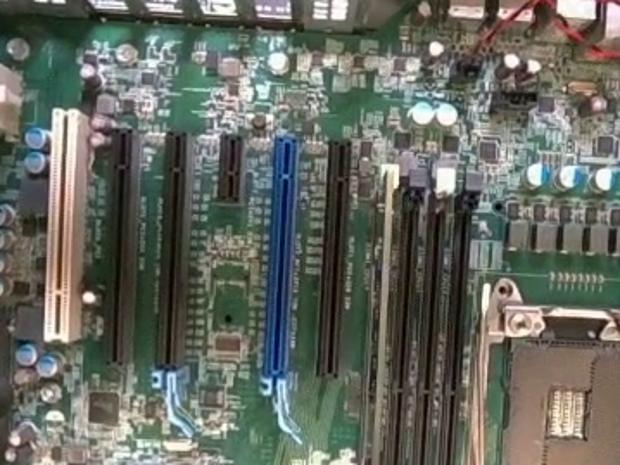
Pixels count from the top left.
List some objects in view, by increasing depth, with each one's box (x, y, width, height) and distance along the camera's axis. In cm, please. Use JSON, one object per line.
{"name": "white expansion slot", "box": [43, 109, 47, 233], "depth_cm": 24.4}
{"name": "black memory slot", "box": [155, 131, 38, 239], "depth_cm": 25.0}
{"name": "cylindrical capacitor", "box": [22, 126, 28, 24], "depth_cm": 25.0}
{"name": "cylindrical capacitor", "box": [22, 150, 26, 26], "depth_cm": 25.0}
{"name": "black expansion slot", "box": [216, 133, 29, 71], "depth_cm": 25.2}
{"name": "black memory slot", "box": [104, 130, 38, 235], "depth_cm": 25.3}
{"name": "blue expansion slot", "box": [261, 135, 40, 308], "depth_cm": 25.3}
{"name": "cylindrical capacitor", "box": [14, 342, 26, 24], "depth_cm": 25.4}
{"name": "cylindrical capacitor", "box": [35, 353, 31, 26], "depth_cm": 25.4}
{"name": "cylindrical capacitor", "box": [522, 162, 27, 28], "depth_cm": 25.4}
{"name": "black memory slot", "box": [316, 140, 35, 239], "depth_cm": 25.5}
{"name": "cylindrical capacitor", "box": [589, 168, 26, 26], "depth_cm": 25.5}
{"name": "cylindrical capacitor", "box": [553, 164, 27, 28], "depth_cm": 25.5}

